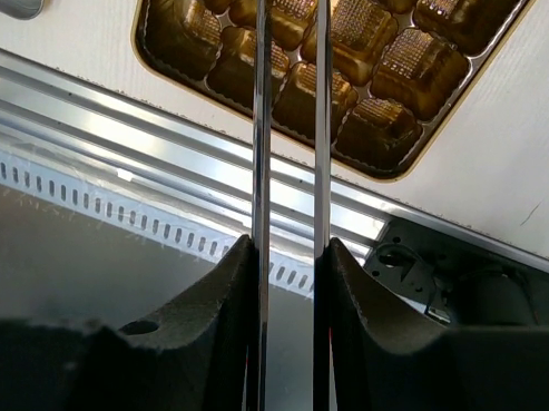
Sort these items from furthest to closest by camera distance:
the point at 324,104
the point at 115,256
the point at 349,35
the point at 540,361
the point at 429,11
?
the point at 115,256 > the point at 349,35 > the point at 429,11 > the point at 324,104 > the point at 540,361

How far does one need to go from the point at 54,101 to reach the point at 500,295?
1.218 ft

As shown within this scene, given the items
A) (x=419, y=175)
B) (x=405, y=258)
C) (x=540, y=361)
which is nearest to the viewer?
(x=540, y=361)

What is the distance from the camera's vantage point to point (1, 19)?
1.043ft

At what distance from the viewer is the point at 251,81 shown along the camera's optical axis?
0.266m

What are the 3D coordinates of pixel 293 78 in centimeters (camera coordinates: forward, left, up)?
(25.5, -1.1, 7.5)

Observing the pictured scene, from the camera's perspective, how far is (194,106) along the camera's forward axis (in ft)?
1.070

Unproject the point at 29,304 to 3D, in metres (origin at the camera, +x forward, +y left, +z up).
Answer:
(0.503, 0.273, -0.110)

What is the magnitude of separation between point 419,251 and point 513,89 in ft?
0.474

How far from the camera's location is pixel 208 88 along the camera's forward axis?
0.259 metres

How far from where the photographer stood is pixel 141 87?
0.326 m

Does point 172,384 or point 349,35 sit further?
point 349,35

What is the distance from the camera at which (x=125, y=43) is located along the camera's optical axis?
1.014 ft

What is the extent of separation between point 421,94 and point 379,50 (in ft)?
0.133

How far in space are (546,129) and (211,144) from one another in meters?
0.239

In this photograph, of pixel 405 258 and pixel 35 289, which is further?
pixel 35 289

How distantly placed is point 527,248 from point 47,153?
1.326 ft

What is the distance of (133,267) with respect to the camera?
437 millimetres

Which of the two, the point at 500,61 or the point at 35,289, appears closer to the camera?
the point at 500,61

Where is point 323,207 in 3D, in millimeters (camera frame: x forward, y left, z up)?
(143, -16, -1)

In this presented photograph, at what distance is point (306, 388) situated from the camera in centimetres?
48.6

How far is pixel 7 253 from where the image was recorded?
18.21 inches

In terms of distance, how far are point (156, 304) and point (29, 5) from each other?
0.292 m
